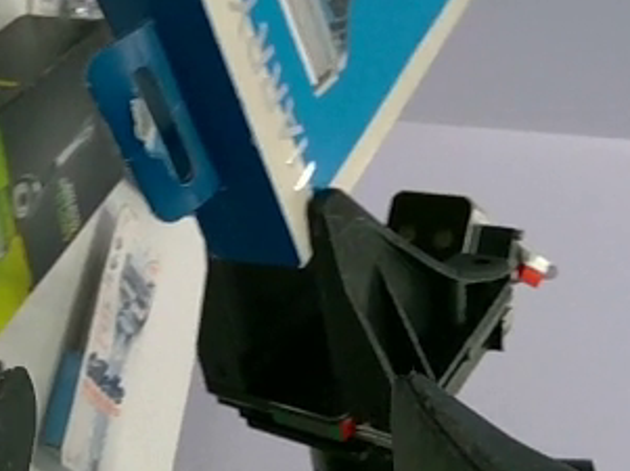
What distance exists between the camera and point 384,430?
0.871 ft

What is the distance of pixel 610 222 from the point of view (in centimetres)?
98.1

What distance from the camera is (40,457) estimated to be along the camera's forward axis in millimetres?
545

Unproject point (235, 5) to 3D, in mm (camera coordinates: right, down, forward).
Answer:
(-19, -55, 201)

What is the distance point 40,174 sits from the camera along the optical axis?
0.402 metres

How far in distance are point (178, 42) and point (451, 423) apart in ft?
0.406

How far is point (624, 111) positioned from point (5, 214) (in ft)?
2.536

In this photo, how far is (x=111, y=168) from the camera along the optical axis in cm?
49.0

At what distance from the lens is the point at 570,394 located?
91.3 centimetres

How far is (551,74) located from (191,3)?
30.87 inches

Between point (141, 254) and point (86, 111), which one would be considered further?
point (141, 254)

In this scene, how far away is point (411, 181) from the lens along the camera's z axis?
1.028 metres

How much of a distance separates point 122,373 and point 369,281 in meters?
0.423

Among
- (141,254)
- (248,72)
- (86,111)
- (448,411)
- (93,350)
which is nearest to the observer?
(448,411)

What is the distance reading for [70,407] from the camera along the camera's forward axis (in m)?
0.545

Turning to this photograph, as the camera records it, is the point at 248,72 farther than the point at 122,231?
No

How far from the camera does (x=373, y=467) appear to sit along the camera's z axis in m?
0.310

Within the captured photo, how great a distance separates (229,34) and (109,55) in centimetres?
2.9

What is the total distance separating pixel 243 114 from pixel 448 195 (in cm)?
19.4

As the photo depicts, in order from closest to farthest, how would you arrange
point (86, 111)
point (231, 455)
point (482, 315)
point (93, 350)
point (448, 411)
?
point (448, 411)
point (482, 315)
point (86, 111)
point (93, 350)
point (231, 455)

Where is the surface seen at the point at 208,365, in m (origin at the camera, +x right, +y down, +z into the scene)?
(-0.039, 0.047, 0.296)

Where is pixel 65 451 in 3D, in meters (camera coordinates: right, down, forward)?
(-0.169, 0.147, 0.540)

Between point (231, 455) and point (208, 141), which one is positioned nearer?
point (208, 141)
